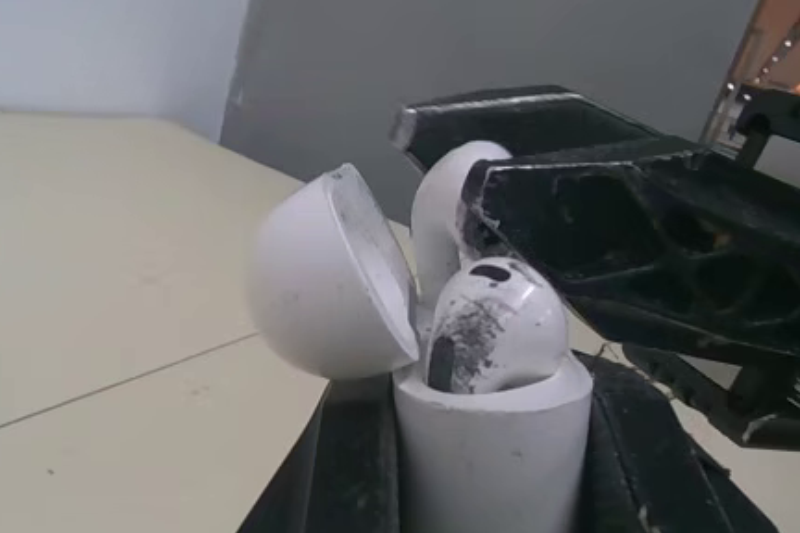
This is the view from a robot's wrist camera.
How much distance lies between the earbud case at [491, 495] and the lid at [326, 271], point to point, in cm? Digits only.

2.7

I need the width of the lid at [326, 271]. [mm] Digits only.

18

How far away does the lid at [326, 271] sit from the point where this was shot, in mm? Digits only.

71

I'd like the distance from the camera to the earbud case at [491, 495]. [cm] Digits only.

6.9

